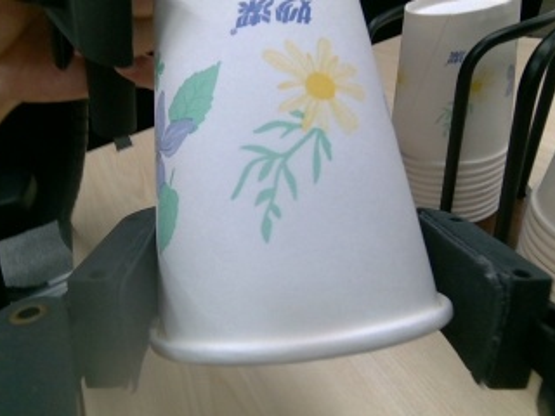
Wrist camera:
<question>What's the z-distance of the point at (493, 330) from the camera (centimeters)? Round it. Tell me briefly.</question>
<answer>The point at (493, 330) sits 6 cm from the camera.</answer>
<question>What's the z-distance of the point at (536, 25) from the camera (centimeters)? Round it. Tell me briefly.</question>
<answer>The point at (536, 25) sits 17 cm from the camera.</answer>
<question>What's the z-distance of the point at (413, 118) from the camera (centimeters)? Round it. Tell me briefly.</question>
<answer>The point at (413, 118) sits 22 cm from the camera.</answer>
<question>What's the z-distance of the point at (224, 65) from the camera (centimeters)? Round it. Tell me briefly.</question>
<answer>The point at (224, 65) sits 6 cm from the camera.</answer>
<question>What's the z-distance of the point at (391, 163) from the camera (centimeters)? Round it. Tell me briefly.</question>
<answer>The point at (391, 163) sits 6 cm from the camera.</answer>
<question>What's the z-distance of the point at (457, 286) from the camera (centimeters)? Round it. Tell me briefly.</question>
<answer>The point at (457, 286) sits 7 cm from the camera.</answer>
